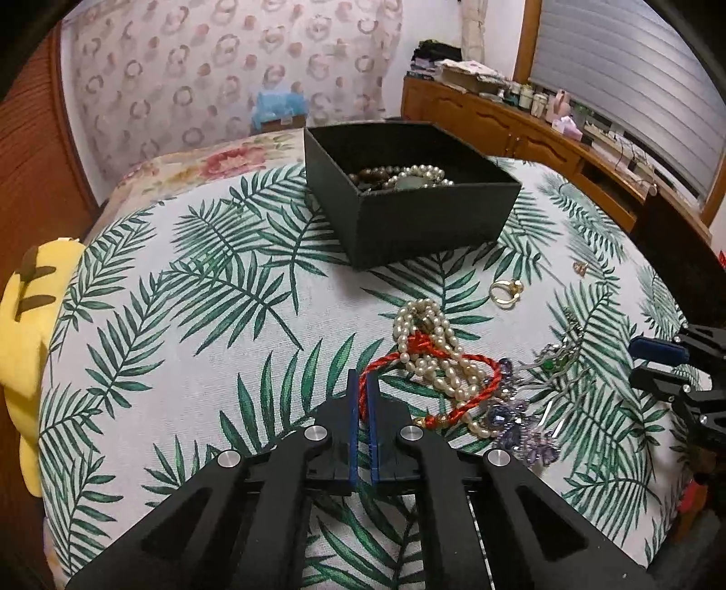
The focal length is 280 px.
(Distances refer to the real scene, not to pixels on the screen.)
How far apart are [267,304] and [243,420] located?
0.07m

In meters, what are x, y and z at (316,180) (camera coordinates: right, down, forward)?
(-0.036, -0.100, 0.199)

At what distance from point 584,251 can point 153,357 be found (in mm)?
380

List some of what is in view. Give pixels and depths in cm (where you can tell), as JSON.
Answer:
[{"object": "gold ring", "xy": [505, 291]}, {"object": "counter", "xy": [204, 341], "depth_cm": 14.0}, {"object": "black box", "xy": [409, 213], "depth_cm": 15.0}, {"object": "pearl strand", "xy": [431, 345]}]

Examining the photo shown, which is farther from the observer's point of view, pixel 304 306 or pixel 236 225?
pixel 236 225

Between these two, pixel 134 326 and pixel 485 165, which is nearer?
pixel 134 326

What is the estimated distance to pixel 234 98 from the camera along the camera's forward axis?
4.339ft

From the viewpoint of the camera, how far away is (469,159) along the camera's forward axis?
202 mm

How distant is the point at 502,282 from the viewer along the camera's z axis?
180 millimetres

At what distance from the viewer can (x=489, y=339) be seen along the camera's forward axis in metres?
0.15

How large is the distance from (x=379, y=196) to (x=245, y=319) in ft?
0.33

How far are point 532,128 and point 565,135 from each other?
17.9 centimetres

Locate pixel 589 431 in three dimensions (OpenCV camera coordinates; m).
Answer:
(0.138, 0.075, 0.116)

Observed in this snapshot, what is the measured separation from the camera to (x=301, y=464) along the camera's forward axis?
6.5 centimetres

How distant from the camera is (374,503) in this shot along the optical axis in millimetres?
99

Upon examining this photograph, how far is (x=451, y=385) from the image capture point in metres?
0.13

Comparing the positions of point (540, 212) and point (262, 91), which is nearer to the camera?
point (540, 212)

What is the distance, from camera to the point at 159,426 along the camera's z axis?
0.11 m
